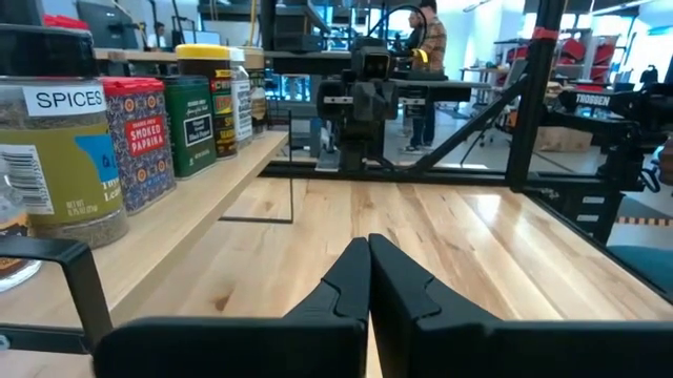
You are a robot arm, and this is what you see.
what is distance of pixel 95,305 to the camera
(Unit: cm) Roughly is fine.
Maybe 13 cm.
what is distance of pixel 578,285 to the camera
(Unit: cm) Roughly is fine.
Maybe 41 cm.
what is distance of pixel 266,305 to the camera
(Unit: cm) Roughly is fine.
Maybe 34 cm.
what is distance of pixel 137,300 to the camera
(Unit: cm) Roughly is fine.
Maybe 16 cm.
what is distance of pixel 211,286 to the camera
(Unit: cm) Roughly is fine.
Maybe 37 cm.
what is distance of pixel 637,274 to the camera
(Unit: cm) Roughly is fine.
Maybe 44 cm.
